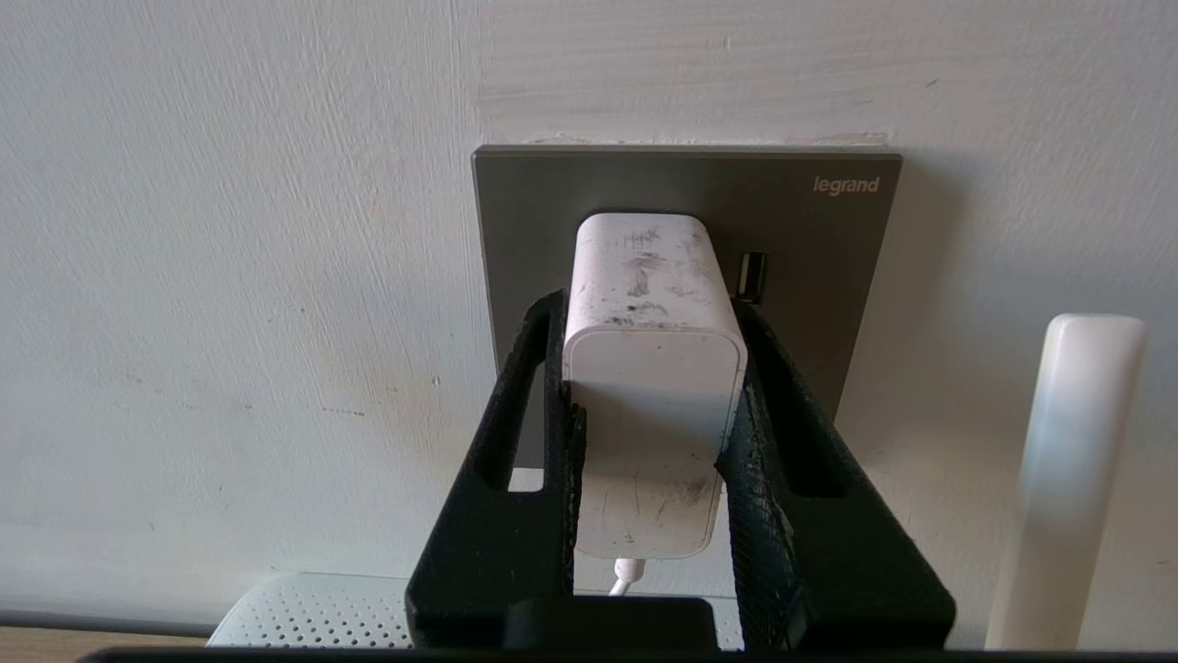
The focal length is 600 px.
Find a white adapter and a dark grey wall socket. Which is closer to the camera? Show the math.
White adapter: pixel (656, 353), depth ≈ 9.8 cm
Dark grey wall socket: pixel (791, 208), depth ≈ 12.9 cm
Comparison: 9.8 < 12.9
Closer: white adapter
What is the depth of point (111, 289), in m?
0.163
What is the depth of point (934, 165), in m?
0.128
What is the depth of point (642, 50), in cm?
12.2
